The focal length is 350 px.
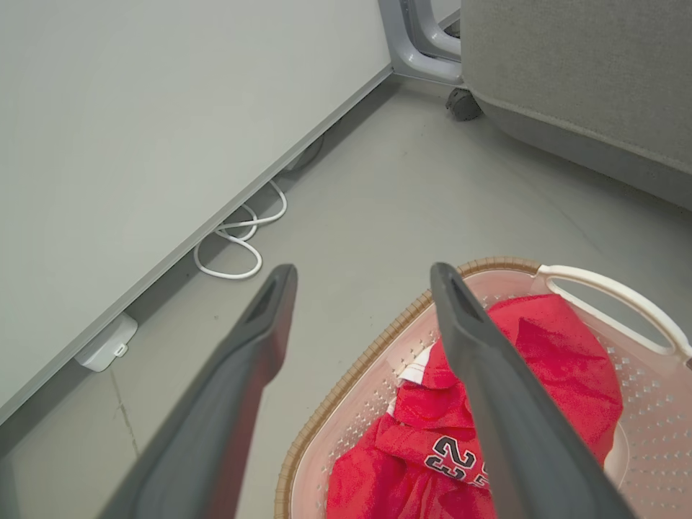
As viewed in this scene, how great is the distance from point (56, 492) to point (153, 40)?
61.8 centimetres

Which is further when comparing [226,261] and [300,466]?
[226,261]

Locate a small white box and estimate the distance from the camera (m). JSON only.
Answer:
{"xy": [106, 342], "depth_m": 0.584}

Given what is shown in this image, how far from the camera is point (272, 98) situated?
1.790 ft

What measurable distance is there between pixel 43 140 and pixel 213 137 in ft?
0.631

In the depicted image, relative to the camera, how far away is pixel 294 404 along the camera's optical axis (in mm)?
461

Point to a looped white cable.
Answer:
(237, 244)

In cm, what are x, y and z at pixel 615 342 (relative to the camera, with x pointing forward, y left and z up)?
(26.8, -21.9, -6.8)

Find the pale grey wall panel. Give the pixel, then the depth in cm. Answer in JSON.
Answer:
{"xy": [94, 144], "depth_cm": 43.0}

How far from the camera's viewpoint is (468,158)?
0.584 m

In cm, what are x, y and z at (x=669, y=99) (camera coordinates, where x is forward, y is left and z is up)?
(28.8, -29.8, 14.8)

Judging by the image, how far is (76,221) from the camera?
18.14 inches

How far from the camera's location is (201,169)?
531 millimetres

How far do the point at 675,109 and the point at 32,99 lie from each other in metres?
0.638

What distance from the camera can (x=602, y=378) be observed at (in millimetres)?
272

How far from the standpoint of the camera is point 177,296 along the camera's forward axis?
2.061 ft

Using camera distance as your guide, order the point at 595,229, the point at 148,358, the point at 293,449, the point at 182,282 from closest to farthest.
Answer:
the point at 293,449
the point at 595,229
the point at 148,358
the point at 182,282

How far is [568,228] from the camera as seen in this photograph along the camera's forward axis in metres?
0.458

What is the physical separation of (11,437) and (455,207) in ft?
2.637

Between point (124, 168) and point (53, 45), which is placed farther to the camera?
point (124, 168)
